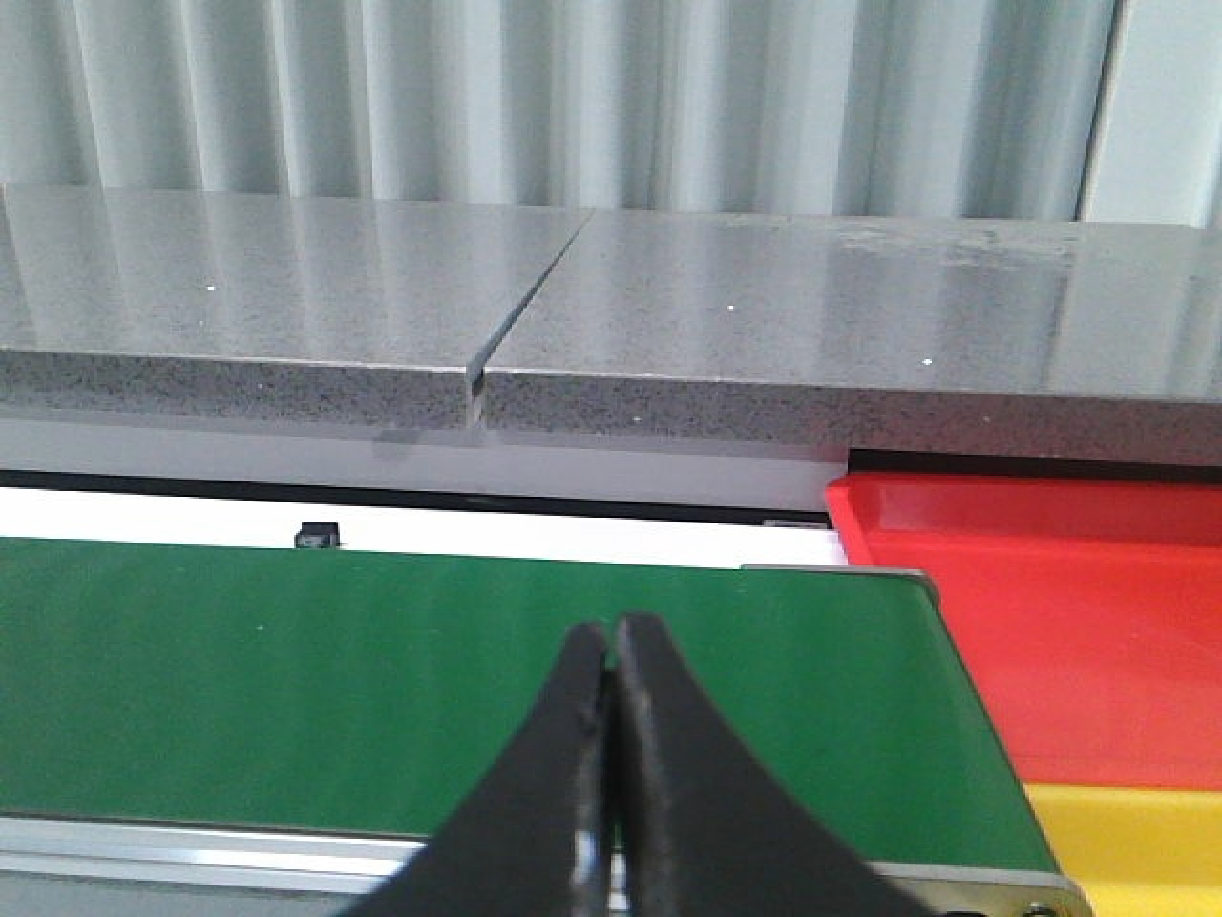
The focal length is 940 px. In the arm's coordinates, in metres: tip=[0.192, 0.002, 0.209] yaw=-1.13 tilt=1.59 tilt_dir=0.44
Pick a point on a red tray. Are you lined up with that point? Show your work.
Red tray: at (1070, 610)
Where the gripper would land if lowered straight down: below the image
Error right in the image ~ 0.240 m
Error up in the image ~ 0.331 m
Image right, in the arm's axes = (cos(yaw), sin(yaw)) = (cos(-1.13), sin(-1.13)) = (0.427, -0.904)
Image up, in the arm's axes = (-sin(yaw), cos(yaw)) = (0.904, 0.427)
Move = error right * image right + error up * image up = 0.240 * (0.427, -0.904) + 0.331 * (0.904, 0.427) = (0.402, -0.076) m
Target = tip + move = (0.192, 0.002) + (0.402, -0.076) = (0.594, -0.074) m
Length of the move = sqrt(0.402**2 + (-0.076)**2) = 0.409 m
Lined up (within 0.02 m)? 0.409 >= 0.02, so no
